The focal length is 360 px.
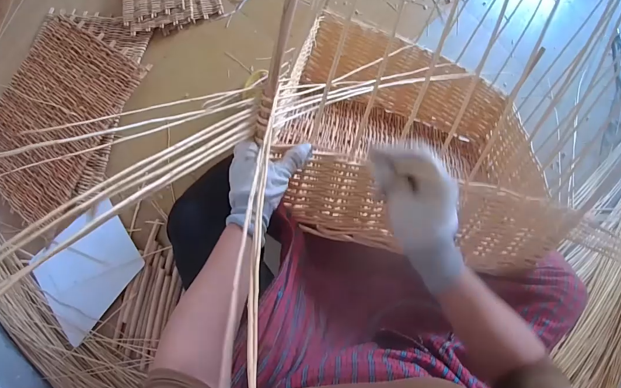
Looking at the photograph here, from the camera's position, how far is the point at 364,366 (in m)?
0.462

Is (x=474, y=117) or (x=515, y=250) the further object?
(x=474, y=117)

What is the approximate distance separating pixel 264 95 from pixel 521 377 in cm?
46.5

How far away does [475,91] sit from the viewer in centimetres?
88.6

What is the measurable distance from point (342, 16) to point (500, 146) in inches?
21.33

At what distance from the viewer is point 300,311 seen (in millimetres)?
548

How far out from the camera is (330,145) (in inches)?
30.51

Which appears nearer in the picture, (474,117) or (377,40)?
(377,40)

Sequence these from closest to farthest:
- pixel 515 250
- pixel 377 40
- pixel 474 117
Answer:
pixel 515 250, pixel 377 40, pixel 474 117

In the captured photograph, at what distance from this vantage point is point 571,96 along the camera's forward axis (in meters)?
1.094

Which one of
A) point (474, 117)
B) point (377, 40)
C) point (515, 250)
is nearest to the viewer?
point (515, 250)

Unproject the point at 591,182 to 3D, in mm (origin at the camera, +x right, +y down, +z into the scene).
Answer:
(1028, -27, 1026)

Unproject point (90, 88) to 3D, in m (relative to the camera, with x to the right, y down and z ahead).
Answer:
(-0.642, -0.286, 0.857)

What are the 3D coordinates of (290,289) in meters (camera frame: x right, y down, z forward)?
(-0.033, 0.147, 0.540)

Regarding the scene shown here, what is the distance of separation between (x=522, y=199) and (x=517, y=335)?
10.61 inches

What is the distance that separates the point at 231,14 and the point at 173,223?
29.85 inches

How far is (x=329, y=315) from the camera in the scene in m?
0.613

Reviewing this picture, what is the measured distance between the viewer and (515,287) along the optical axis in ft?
1.896

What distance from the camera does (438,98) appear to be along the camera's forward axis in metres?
0.918

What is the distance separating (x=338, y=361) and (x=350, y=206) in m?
0.241

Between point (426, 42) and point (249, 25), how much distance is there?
0.537m

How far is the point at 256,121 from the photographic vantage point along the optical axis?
0.471m
